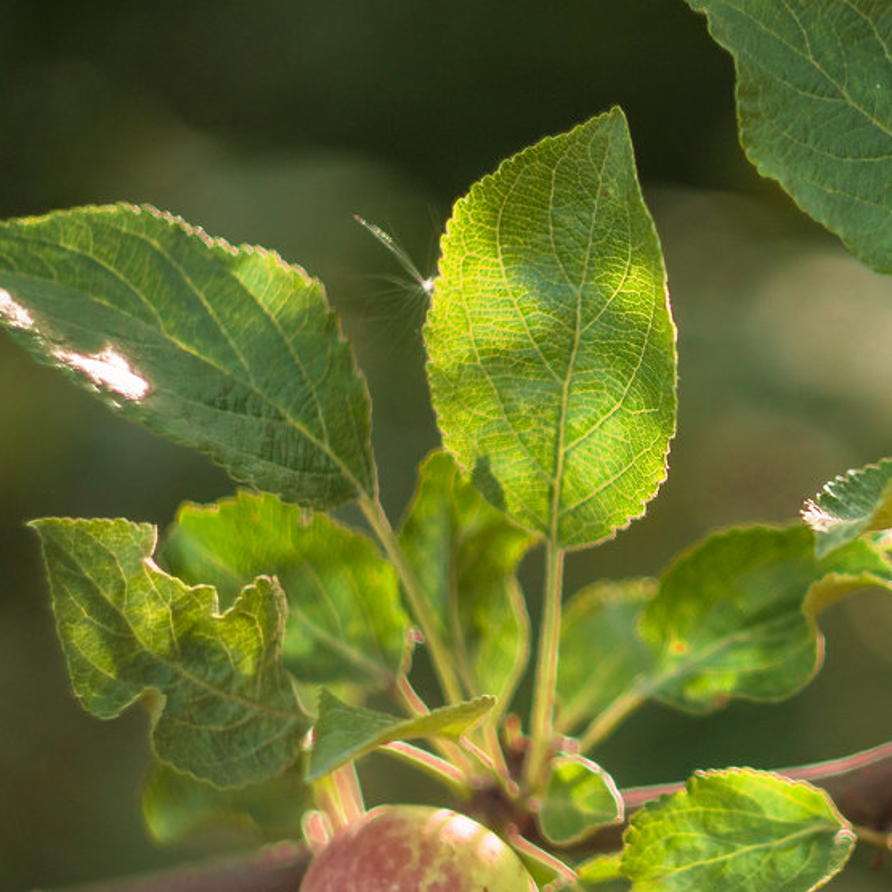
> Depth estimate for the leaf with hole located at (174, 653), please.
0.363 m
> Depth estimate for the point at (570, 191), please.
0.347 m
> Depth estimate for the point at (433, 831), please.
0.365 m
> Depth estimate for the point at (371, 613), please.
0.430 m
> Depth estimate for the point at (652, 395), please.
0.363 m
